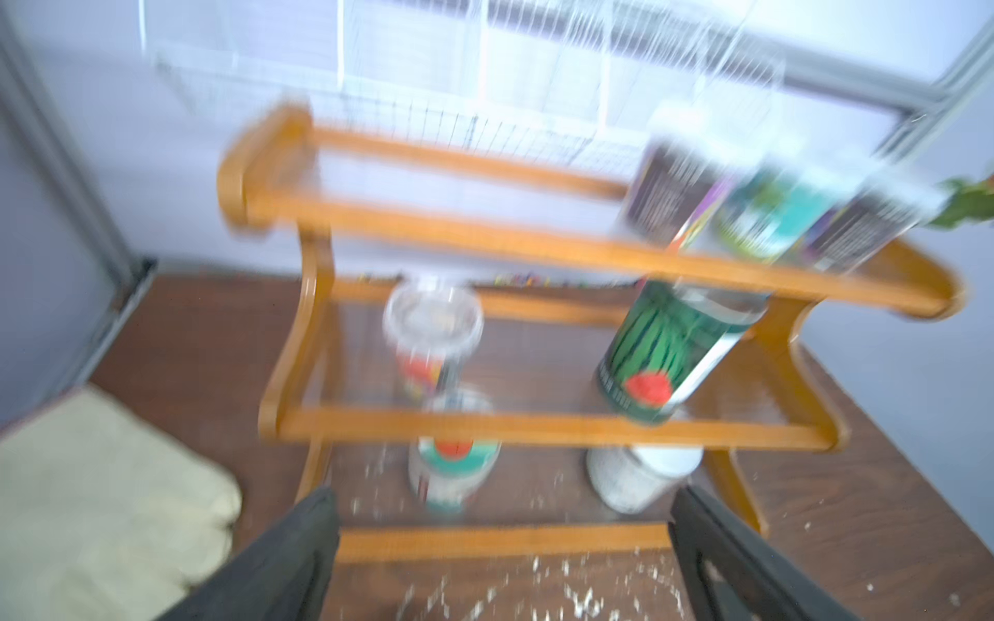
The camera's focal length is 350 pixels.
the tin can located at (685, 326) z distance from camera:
0.231 meters
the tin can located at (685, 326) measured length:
0.117 meters
